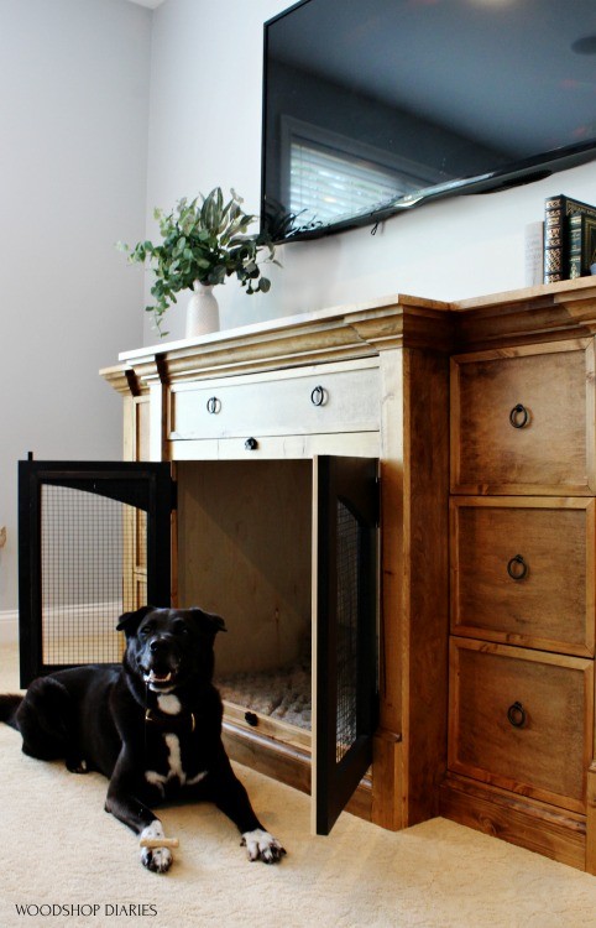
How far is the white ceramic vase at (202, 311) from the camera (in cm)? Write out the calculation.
Endpoints: (199, 283), (199, 336)
True size ~ 17.1 cm
Size in pixels = 336 - 283 = 53 px
Focal length ~ 810 px
Distance from the camera = focal length * true size / size in pixels = 810 * 17.1 / 53 = 261.3 cm
